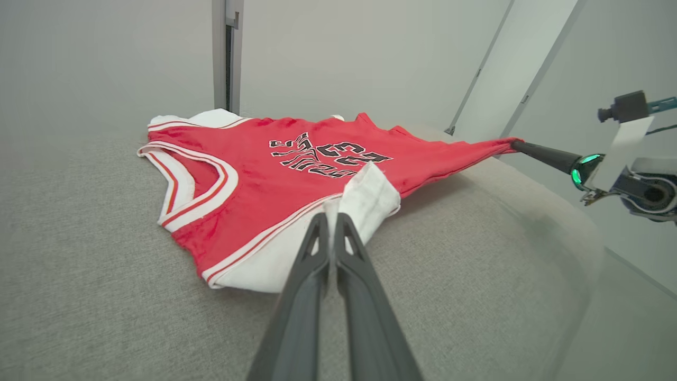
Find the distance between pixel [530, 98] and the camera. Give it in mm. 1058 mm
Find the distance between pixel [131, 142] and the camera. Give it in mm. 308 mm
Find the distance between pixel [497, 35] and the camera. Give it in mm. 1018 mm
